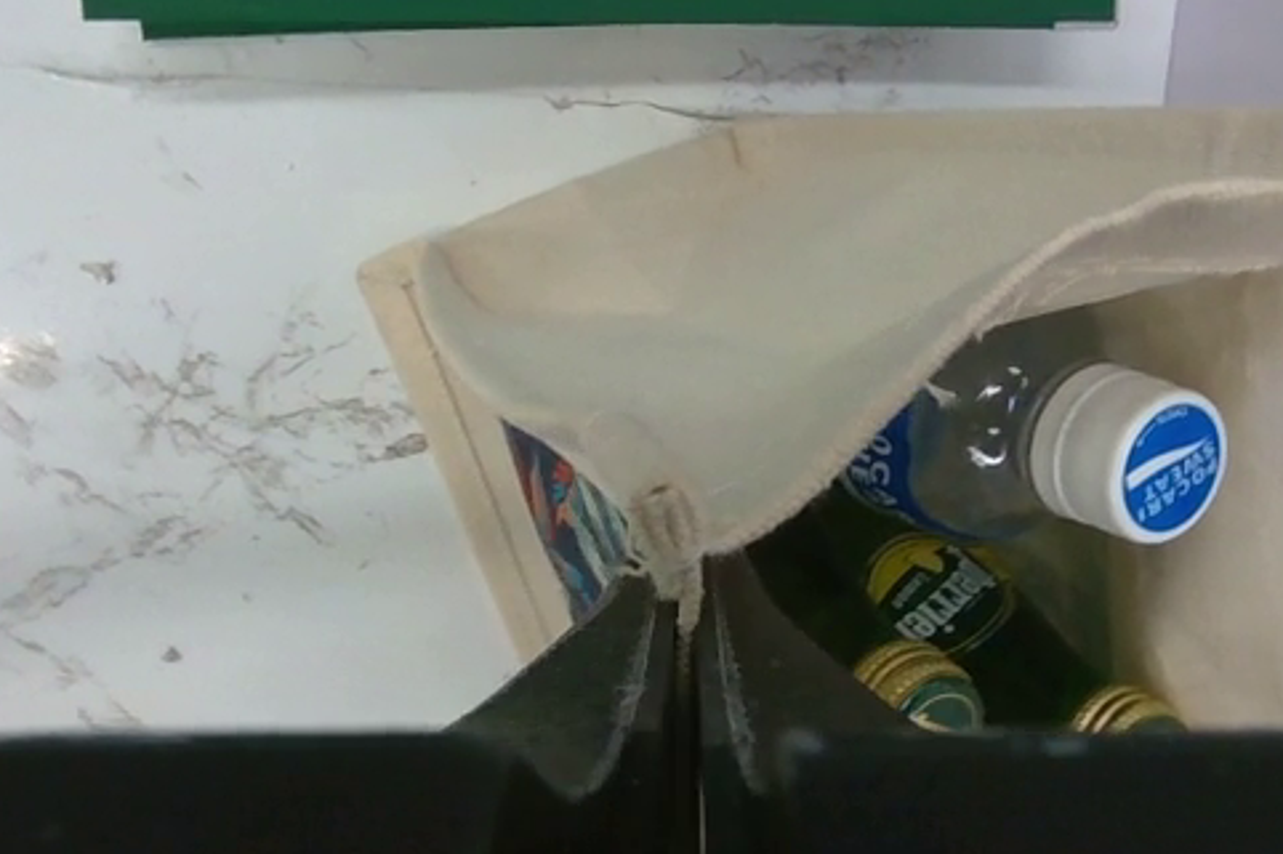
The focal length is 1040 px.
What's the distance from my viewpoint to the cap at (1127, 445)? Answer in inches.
around 7.3 in
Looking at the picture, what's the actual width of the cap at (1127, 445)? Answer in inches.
around 1.4 in
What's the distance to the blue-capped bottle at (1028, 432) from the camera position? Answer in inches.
around 8.0 in
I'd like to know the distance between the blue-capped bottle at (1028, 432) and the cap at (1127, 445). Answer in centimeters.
around 2.2 cm
